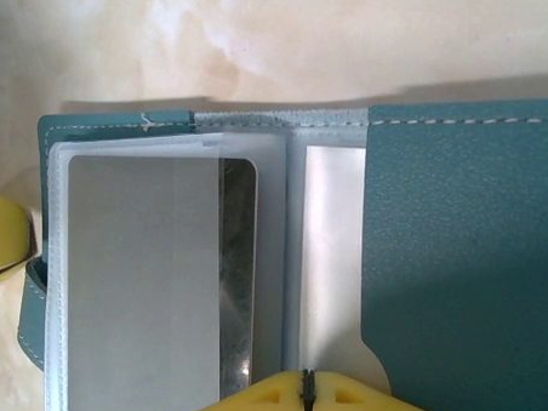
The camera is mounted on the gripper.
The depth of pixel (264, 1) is 99 millimeters.
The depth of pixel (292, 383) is 82 millimeters.
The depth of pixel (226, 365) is 94 millimeters.
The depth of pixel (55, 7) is 143 millimeters.
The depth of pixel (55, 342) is 124 millimeters.
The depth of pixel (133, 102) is 125 millimeters.
